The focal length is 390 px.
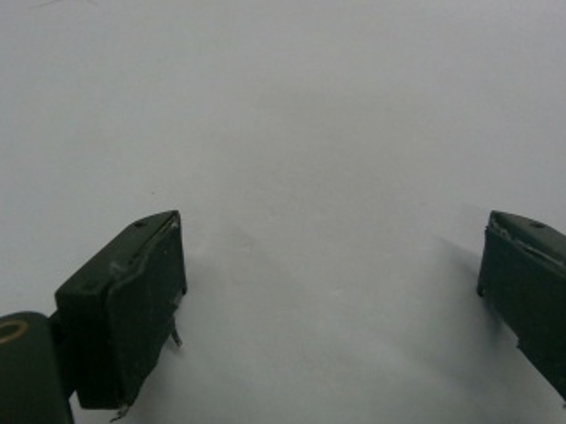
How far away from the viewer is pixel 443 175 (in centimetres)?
11.8

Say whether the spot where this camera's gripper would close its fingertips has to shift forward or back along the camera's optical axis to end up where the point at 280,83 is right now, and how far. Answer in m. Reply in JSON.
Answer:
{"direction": "forward", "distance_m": 0.026}

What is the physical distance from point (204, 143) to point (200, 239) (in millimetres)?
34

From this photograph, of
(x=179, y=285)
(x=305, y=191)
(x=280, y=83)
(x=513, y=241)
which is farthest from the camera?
(x=280, y=83)

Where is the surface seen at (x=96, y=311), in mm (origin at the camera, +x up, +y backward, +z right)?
(-15, -59, -28)

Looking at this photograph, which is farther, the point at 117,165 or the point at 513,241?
the point at 117,165

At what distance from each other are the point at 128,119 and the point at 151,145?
0.049ft

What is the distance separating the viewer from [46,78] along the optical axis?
144 millimetres

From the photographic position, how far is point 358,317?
99 mm

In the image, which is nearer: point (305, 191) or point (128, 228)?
point (128, 228)

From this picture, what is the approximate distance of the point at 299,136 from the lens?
127 millimetres

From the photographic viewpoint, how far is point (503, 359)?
0.093 metres

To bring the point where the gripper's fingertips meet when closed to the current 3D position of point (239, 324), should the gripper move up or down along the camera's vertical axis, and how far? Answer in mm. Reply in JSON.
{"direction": "down", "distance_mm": 23}

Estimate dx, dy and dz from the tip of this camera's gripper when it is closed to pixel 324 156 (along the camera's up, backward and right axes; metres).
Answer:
(0.024, -0.011, -0.001)

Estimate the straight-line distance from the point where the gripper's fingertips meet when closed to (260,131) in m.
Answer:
0.043

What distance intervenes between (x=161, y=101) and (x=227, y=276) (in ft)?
0.229

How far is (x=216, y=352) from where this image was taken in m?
0.097

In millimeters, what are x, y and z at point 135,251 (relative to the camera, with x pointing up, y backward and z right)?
(-7, -71, -27)

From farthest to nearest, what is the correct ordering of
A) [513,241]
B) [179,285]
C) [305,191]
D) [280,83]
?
[280,83]
[305,191]
[179,285]
[513,241]

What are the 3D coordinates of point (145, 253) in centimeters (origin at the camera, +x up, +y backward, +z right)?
(-0.8, -7.1, -2.5)

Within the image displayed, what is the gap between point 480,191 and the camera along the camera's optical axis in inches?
4.50

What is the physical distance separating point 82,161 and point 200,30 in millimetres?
70

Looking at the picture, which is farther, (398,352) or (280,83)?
(280,83)

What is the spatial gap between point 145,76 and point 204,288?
0.279 feet

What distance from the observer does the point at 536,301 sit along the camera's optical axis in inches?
2.72

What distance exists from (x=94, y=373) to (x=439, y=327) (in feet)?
0.257

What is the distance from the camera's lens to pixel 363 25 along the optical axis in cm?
15.2
